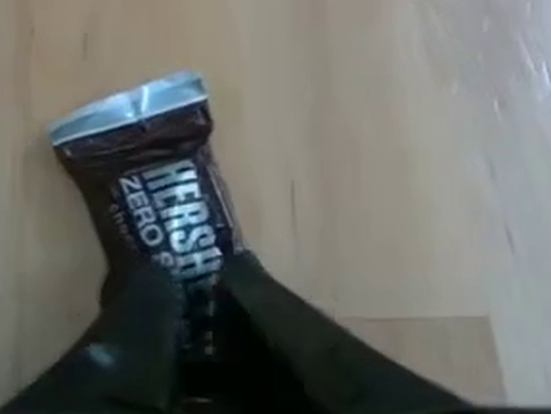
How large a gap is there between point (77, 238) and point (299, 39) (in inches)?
2.34

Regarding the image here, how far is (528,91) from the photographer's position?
0.450 feet

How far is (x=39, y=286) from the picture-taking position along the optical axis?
9.1cm

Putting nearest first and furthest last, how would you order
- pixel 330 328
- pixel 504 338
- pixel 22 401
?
pixel 22 401 → pixel 330 328 → pixel 504 338

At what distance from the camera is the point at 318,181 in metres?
0.117

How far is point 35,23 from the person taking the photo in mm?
108

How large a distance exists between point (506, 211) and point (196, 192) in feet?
0.200

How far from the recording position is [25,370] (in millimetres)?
88

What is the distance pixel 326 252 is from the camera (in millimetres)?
113

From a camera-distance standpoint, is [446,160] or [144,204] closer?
[144,204]

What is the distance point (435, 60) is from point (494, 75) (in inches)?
0.50

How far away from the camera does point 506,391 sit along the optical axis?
0.380 feet

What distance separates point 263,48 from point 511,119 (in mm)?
51

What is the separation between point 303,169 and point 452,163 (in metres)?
0.030

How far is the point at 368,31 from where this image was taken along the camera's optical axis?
13.0 centimetres

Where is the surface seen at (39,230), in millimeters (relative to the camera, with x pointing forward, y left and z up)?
(94, 37, -4)

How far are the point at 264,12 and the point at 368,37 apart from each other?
0.021 m

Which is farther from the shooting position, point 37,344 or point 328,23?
point 328,23

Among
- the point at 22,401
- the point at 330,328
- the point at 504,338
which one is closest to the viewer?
the point at 22,401

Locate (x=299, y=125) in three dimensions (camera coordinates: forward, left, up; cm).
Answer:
(11.9, -0.4, 1.5)

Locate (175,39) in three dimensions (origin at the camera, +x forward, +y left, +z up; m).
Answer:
(0.116, 0.019, 0.032)

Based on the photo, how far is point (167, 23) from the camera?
0.116 m
